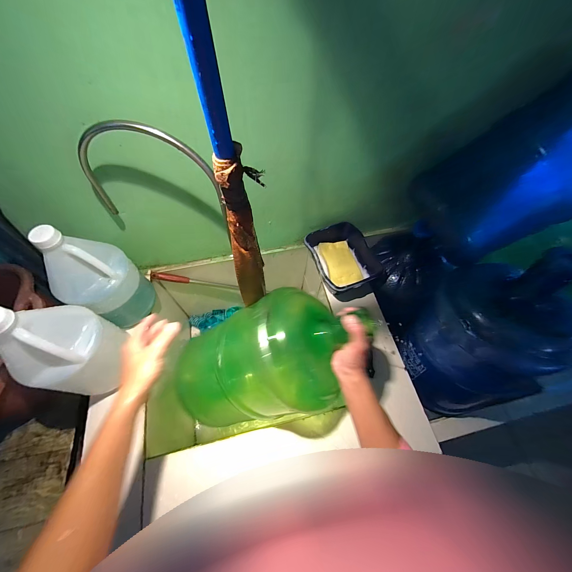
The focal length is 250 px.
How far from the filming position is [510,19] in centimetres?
48.7

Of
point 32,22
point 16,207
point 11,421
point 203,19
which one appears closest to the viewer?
point 203,19

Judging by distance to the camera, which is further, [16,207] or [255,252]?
[16,207]

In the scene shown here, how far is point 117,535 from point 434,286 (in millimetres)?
840

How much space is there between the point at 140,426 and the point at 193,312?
525mm

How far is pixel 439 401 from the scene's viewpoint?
0.666 m

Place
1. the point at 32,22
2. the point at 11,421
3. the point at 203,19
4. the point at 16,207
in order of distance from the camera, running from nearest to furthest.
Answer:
the point at 203,19, the point at 32,22, the point at 16,207, the point at 11,421

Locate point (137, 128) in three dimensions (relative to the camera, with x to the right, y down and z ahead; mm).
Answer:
(-223, -237, 374)

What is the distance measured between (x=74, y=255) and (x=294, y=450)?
23.58 inches

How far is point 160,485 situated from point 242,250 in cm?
50.5

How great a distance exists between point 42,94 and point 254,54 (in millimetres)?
356

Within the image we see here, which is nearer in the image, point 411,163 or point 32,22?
point 32,22

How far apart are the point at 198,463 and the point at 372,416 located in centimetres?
39.2

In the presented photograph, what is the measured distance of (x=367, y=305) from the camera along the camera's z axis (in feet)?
2.379

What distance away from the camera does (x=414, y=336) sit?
2.100 feet

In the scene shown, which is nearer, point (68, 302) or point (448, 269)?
point (68, 302)

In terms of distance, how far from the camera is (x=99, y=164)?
0.447m

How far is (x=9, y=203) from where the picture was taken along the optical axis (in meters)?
0.478

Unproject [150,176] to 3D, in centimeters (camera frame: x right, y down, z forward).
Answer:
(-27.2, -21.9, 49.9)

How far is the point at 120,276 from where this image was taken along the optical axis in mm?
530

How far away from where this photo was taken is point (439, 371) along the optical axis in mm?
593

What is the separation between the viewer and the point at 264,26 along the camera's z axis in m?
0.346

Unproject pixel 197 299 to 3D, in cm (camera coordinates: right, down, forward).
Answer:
(-35.5, 5.5, 99.6)
